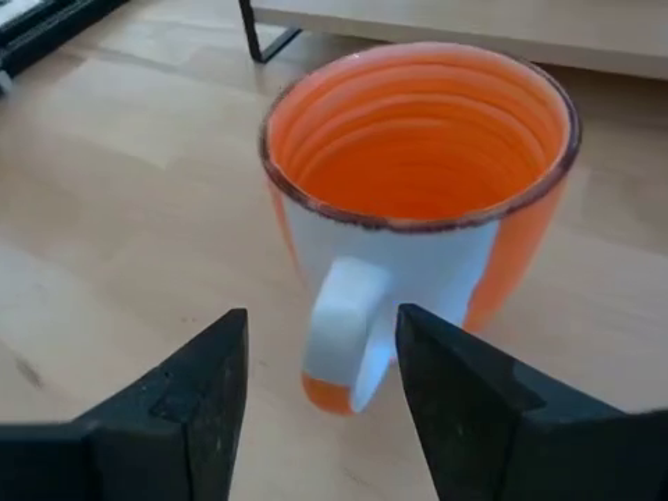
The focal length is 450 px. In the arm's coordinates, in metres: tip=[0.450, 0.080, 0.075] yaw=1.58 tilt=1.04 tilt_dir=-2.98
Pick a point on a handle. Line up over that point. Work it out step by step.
Handle: at (344, 327)
Spot straight below the gripper: (327, 338)
Offset right in the image ≈ 0.005 m
Offset up in the image ≈ 0.002 m
Image right, in the arm's axes = (cos(yaw), sin(yaw)) = (cos(1.58), sin(1.58)) = (-0.009, 1.000)
Image up, in the arm's axes = (-sin(yaw), cos(yaw)) = (-1.000, -0.009)
Move = offset right * image right + offset up * image up = 0.005 * (-0.009, 1.000) + 0.002 * (-1.000, -0.009) = (-0.002, 0.005) m
Target = tip + move = (0.450, 0.080) + (-0.002, 0.005) = (0.448, 0.085) m
Length of the move = sqrt((-0.002)^2 + 0.005^2) = 0.005 m
Lined up already (within 0.02 m)? 0.005 < 0.02, so yes
